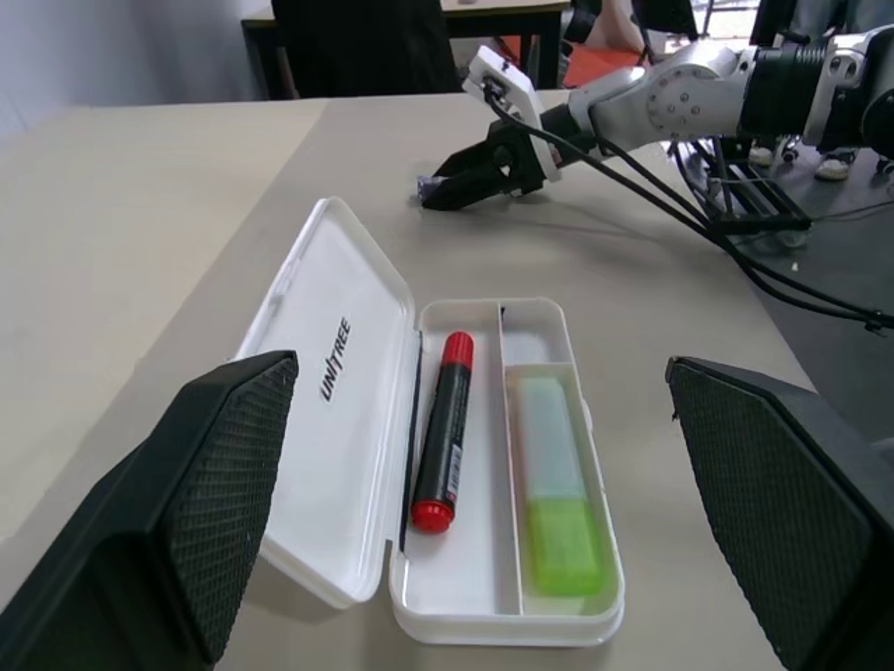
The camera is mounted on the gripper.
[INFO] depth to the red marker: 258 mm
[INFO] depth to the green highlighter: 232 mm
[INFO] the red marker grip opening: 16 mm
